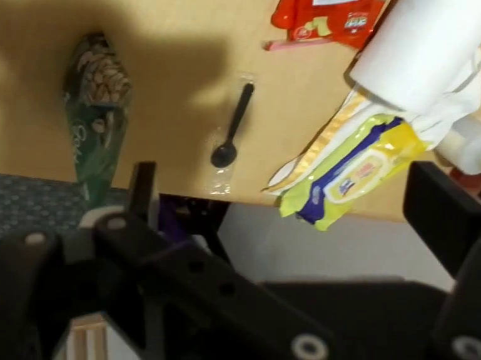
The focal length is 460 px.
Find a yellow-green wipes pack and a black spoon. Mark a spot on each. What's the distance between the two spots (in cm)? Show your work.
Yellow-green wipes pack: at (381, 148), depth ≈ 68.2 cm
Black spoon: at (222, 157), depth ≈ 65.9 cm
Gap across the image ≈ 23.7 cm
Depth gap = 68.2 - 65.9 = 2.3 cm
Straight-line distance = √(gap across the image² + depth gap²) = √(23.7² + 2.3²) = 23.8 cm
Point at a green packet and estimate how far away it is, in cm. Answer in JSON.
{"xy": [97, 87], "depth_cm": 44.1}
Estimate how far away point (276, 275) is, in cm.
134.6
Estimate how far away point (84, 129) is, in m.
0.455
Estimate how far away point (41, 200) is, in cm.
97.8
